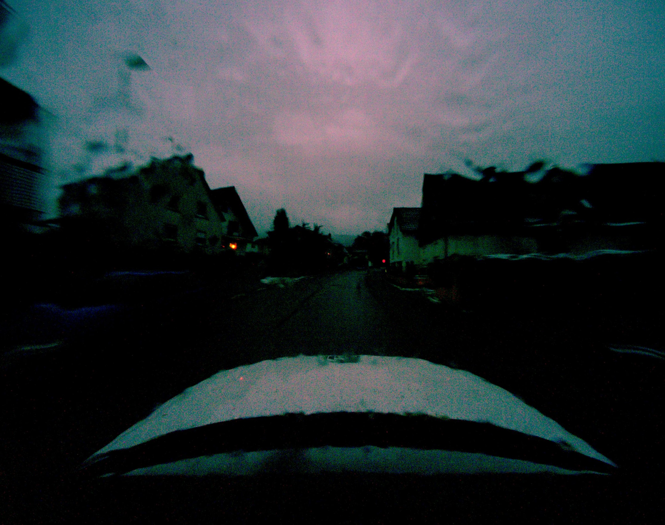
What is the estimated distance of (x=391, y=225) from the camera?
34652 millimetres

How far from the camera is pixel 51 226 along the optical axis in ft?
21.6

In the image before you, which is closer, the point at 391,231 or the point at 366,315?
the point at 366,315

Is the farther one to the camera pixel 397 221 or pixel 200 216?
pixel 397 221

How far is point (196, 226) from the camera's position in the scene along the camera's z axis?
2186 cm

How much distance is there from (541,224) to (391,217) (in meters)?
19.3

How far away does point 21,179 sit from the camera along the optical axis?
18.3 ft

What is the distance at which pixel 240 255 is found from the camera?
3998 centimetres

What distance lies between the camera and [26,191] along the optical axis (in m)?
5.65

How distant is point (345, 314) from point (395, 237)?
26480 millimetres

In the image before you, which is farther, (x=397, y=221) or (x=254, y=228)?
(x=254, y=228)

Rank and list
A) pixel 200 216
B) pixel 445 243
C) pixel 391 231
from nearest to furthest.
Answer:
pixel 445 243
pixel 200 216
pixel 391 231

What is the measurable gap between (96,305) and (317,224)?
1707 inches

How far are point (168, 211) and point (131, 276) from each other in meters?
18.4

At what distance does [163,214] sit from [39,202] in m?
14.9

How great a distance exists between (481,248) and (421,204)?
301 inches

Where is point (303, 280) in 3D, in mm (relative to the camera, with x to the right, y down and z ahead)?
(-3185, 1802, 23732)

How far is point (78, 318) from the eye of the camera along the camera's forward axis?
3.25m

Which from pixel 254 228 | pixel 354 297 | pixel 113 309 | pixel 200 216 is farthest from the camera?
pixel 254 228

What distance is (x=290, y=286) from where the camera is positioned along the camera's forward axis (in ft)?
53.3

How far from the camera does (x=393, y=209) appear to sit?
31369 millimetres

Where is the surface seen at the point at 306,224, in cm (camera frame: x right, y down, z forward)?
(-543, -636, 4379)

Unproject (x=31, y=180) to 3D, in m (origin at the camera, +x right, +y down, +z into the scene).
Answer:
(-7.13, -1.86, 5.81)
